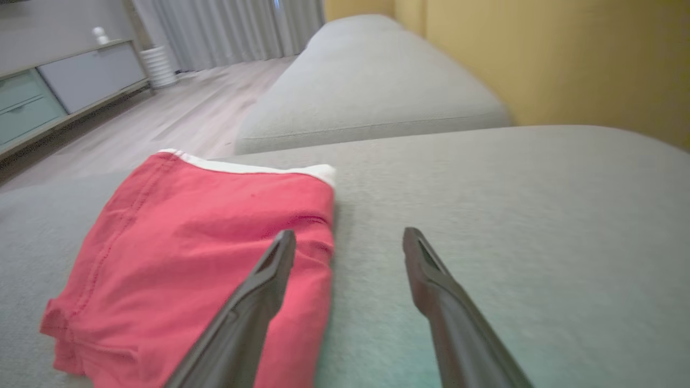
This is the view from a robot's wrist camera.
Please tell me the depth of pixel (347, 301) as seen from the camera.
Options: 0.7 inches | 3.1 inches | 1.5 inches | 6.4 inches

6.4 inches

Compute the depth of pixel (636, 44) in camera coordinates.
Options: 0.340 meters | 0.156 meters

0.340 meters

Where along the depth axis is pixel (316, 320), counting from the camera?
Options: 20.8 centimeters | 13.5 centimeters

13.5 centimeters

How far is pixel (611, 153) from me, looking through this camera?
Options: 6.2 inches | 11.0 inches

11.0 inches

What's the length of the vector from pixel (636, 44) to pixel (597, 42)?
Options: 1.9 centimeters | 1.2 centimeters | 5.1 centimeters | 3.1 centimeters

5.1 centimeters

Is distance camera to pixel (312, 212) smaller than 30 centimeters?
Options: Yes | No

Yes

